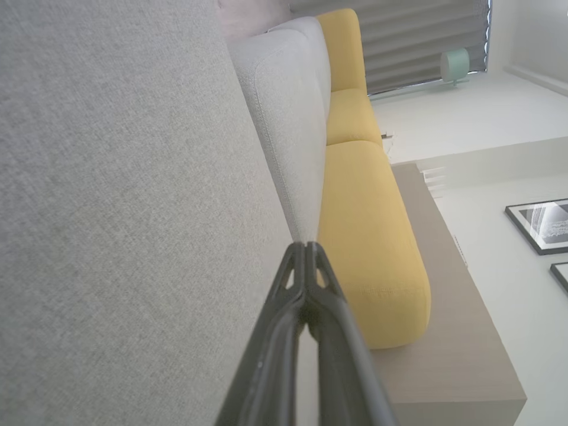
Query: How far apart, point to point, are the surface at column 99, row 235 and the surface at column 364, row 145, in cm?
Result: 158.5 centimetres
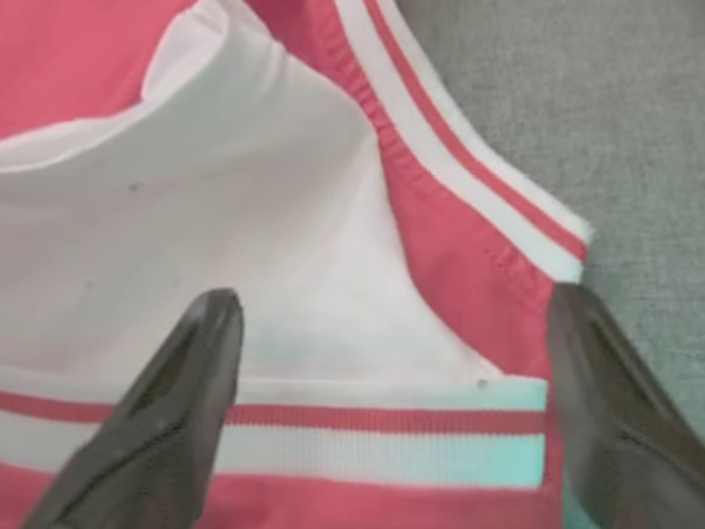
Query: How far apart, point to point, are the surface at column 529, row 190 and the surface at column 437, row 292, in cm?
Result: 2.8 centimetres
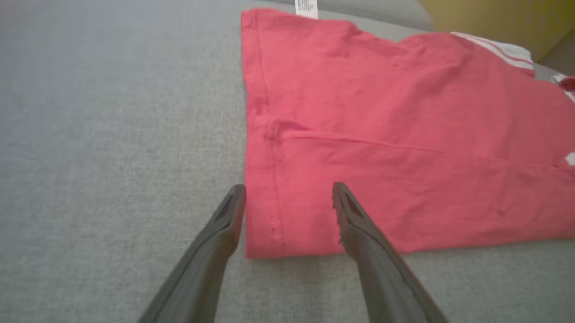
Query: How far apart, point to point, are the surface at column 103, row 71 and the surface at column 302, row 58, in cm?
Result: 16.6 centimetres
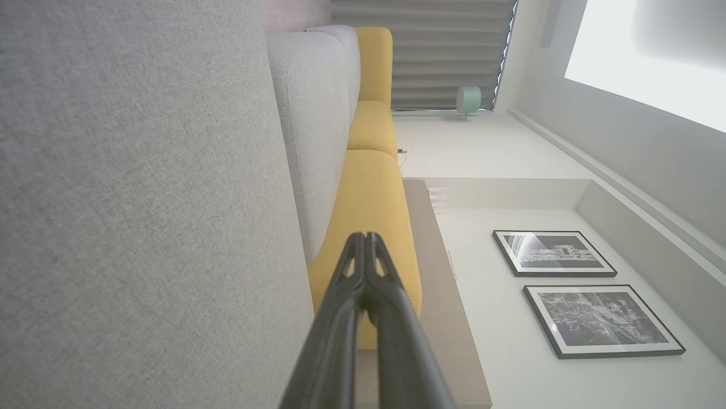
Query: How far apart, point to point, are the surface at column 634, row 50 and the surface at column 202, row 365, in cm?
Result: 302.7 centimetres
